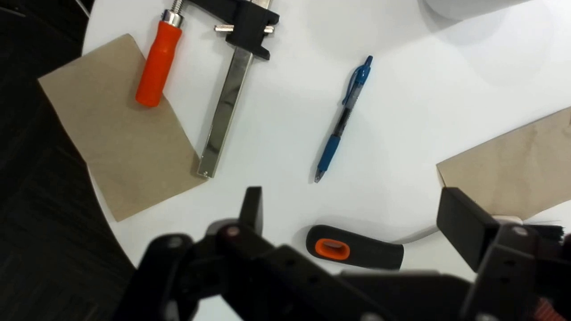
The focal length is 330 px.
Please tell me the depth of the pen as seen from the camera. Measure in centimetres. Number only.

32.8

nearer the camera? the spot at pixel [496, 145] or the spot at pixel [174, 251]

spot at pixel [174, 251]

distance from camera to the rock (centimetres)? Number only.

Not found

What's the range from the camera to the spot at pixel [190, 199] (centimetres)? Number only.

34.9

